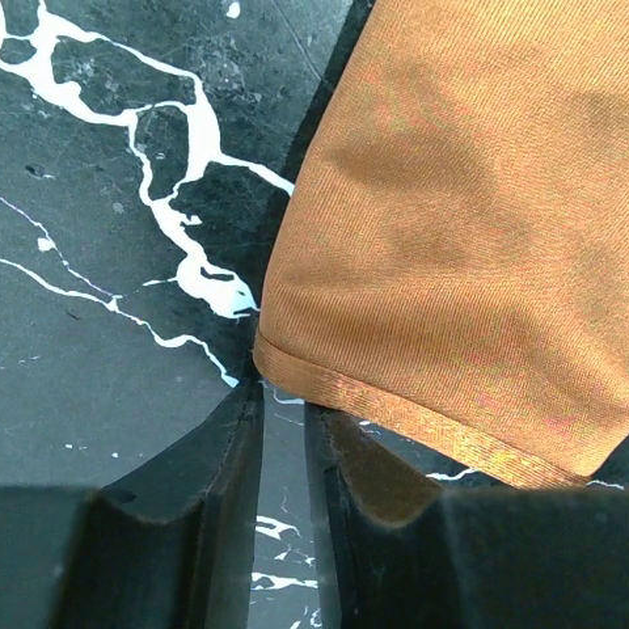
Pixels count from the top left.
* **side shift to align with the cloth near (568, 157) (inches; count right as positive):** 2.2
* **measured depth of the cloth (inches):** 4.2
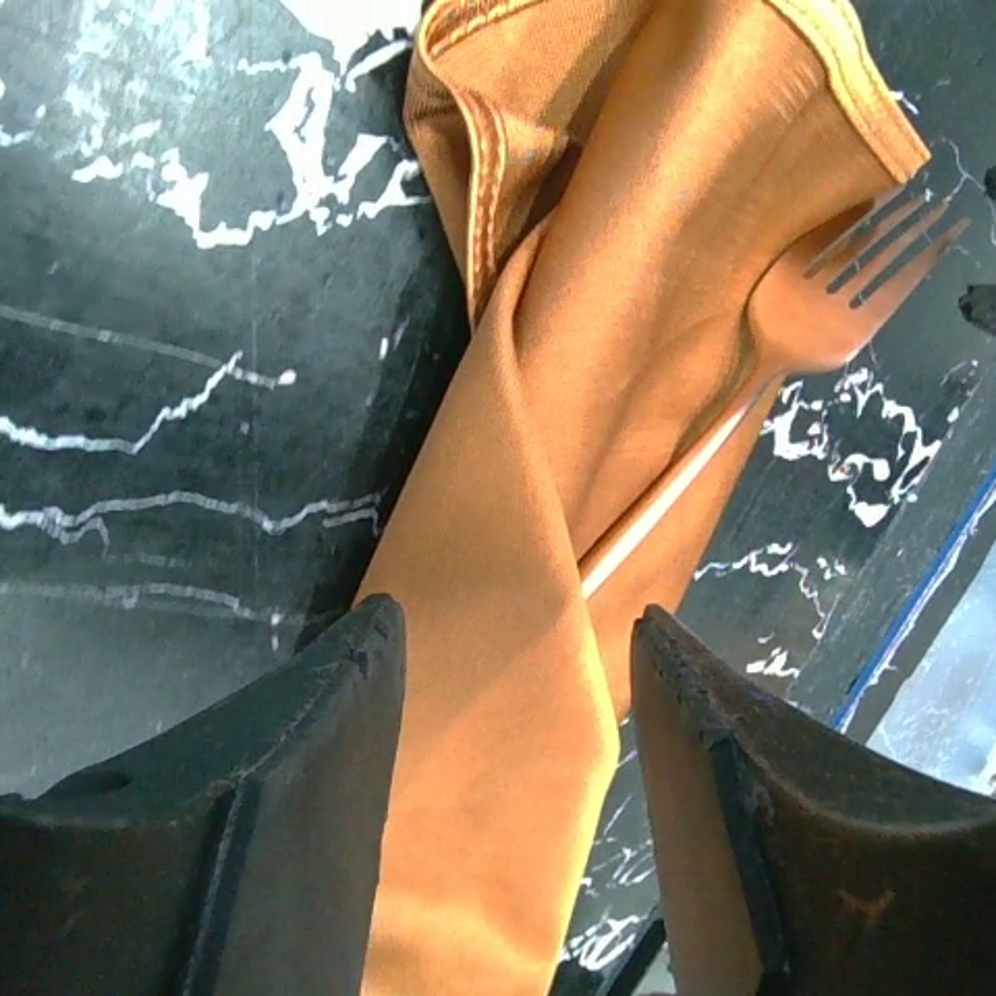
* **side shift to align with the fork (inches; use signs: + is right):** 2.8
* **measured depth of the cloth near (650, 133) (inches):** 5.2
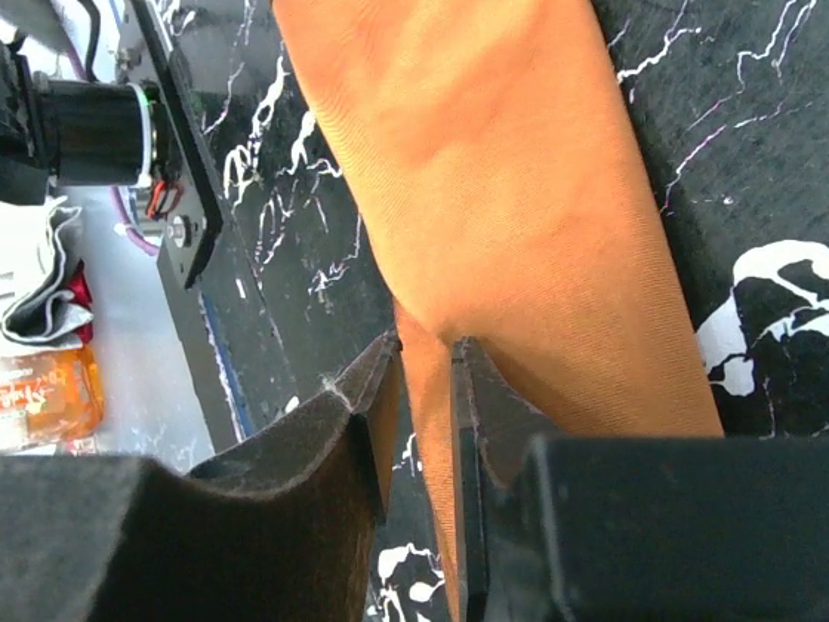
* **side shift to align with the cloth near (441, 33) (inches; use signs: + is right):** 0.2
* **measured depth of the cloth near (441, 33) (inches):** 6.3
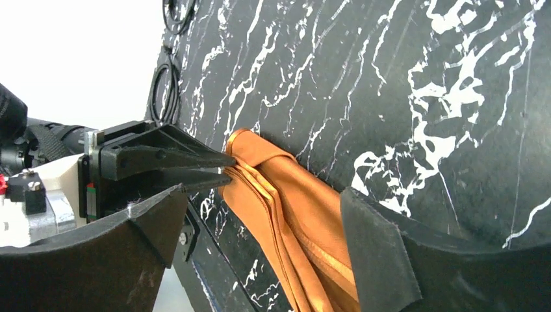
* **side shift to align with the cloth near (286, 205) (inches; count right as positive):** 0.7
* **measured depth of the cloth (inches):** 10.6
